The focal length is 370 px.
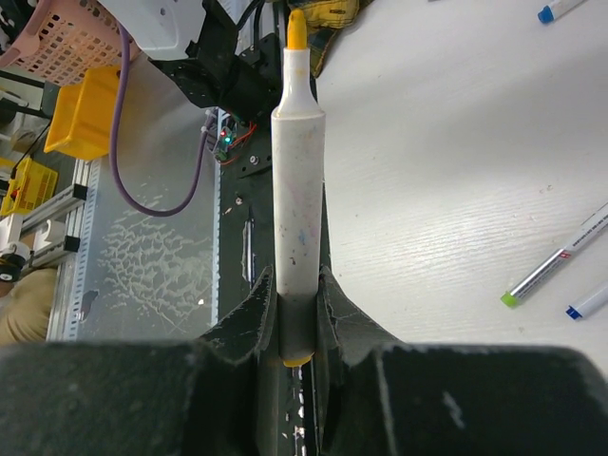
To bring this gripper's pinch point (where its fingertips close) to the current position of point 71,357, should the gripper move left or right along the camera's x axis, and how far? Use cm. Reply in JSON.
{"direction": "left", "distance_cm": 2.0}

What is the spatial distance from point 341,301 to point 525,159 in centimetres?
24.9

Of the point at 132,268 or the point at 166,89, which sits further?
the point at 166,89

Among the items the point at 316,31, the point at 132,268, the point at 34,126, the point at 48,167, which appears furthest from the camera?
the point at 34,126

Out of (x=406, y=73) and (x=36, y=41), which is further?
(x=36, y=41)

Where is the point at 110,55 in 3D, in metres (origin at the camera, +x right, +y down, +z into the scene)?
(-0.377, -0.339, 0.717)

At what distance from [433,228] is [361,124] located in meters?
0.137

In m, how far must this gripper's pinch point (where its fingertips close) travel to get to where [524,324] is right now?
0.196

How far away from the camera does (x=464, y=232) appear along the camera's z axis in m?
0.296

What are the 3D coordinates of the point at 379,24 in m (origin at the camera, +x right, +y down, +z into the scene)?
(0.082, -0.222, 0.398)

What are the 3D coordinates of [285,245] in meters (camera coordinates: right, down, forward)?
(-0.005, 0.005, 0.105)

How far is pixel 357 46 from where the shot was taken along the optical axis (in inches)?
16.13

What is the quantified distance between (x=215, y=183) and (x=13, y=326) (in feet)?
2.027

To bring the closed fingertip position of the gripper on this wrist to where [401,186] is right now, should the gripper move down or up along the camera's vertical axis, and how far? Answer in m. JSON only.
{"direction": "up", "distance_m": 0.056}

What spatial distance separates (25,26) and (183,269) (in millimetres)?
569

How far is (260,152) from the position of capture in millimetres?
446

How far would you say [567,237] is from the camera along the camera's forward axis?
0.832 feet

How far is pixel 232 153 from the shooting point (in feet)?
1.577

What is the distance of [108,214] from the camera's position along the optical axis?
0.655 meters

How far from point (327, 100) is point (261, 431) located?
39.5cm

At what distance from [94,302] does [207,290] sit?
28.2 cm

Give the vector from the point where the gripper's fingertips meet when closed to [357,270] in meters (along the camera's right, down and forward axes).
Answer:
(0.052, 0.021, 0.196)

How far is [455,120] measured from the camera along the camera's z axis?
322mm

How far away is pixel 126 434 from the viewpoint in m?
0.030

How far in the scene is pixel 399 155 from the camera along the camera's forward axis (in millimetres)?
347

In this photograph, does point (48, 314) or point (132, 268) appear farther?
point (48, 314)

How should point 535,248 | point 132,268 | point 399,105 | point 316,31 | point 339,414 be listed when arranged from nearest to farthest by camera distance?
point 339,414 → point 535,248 → point 399,105 → point 316,31 → point 132,268
